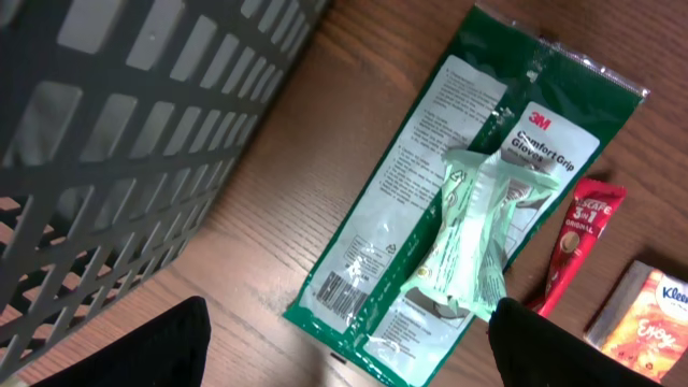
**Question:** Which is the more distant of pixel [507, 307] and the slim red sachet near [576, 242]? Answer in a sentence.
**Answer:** Between pixel [507, 307] and the slim red sachet near [576, 242], the one lying at greater depth is the slim red sachet near [576, 242].

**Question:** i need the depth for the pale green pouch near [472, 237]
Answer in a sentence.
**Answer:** The camera sees the pale green pouch near [472, 237] at a depth of 23.3 centimetres.

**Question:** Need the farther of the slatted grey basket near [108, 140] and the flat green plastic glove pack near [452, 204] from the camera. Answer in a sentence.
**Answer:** Seen from the camera, of the slatted grey basket near [108, 140] and the flat green plastic glove pack near [452, 204] the further one is the flat green plastic glove pack.

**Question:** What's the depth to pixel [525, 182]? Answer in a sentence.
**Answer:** Pixel [525, 182] has a depth from the camera of 24.0 centimetres.

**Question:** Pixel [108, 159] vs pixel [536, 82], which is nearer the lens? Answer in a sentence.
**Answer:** Between pixel [536, 82] and pixel [108, 159], the nearer to the camera turns out to be pixel [108, 159].

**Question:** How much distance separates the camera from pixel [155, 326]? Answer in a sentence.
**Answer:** The distance from the camera to pixel [155, 326] comes out to 7.6 centimetres.

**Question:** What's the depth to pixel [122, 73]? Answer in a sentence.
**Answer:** Pixel [122, 73] appears at a camera distance of 10.5 centimetres.

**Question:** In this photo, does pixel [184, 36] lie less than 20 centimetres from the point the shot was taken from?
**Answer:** yes

